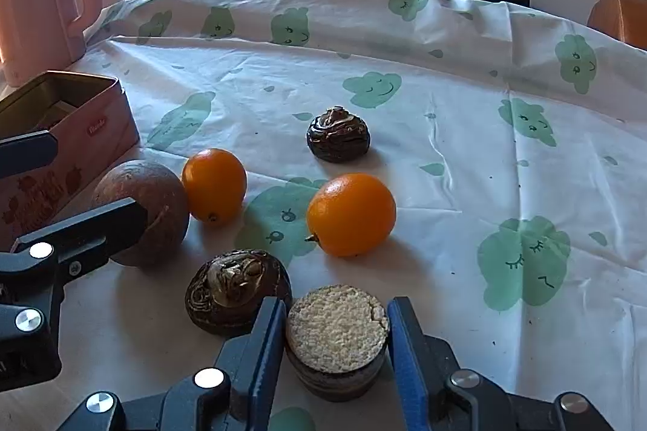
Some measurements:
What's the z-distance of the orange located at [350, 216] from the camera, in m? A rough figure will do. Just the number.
0.15

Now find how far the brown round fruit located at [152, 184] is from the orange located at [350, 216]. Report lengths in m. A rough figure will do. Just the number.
0.08

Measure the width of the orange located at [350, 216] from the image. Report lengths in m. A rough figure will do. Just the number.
0.04

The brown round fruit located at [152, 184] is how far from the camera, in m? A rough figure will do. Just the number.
0.14

